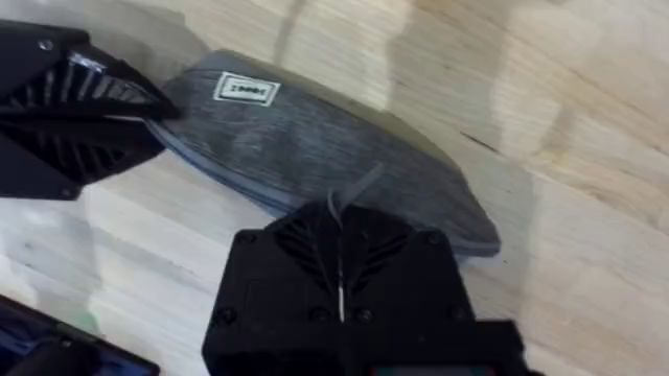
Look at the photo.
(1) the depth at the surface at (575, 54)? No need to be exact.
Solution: About 23 cm
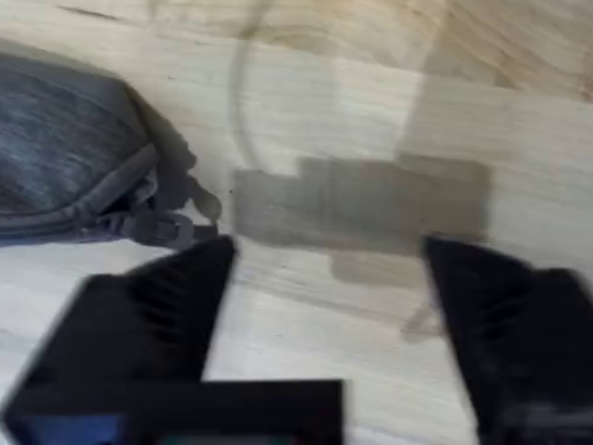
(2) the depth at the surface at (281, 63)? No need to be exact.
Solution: About 20 cm
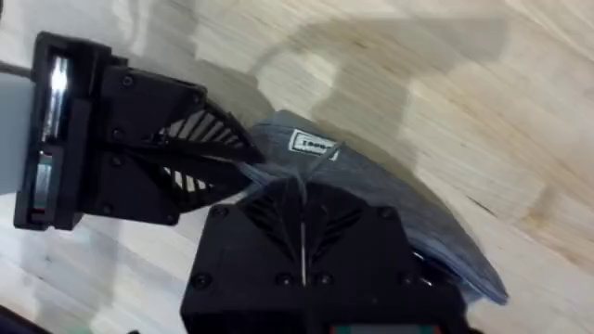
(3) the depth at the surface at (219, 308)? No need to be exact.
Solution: About 10 cm
